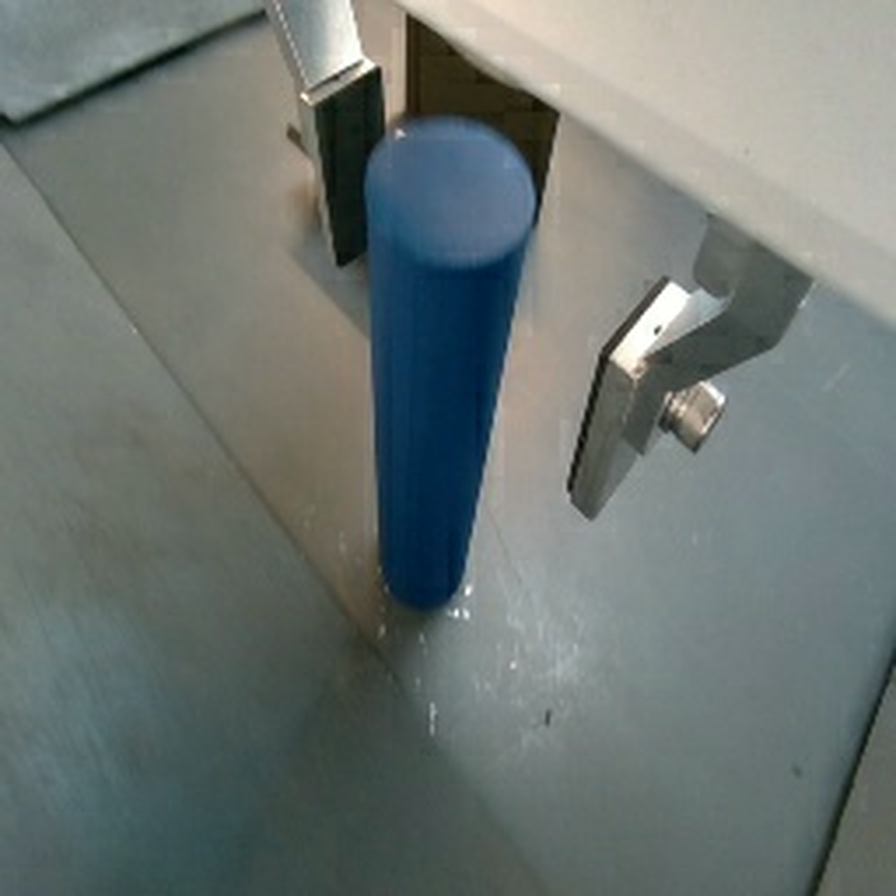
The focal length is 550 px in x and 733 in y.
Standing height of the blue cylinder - 14.9 centimetres
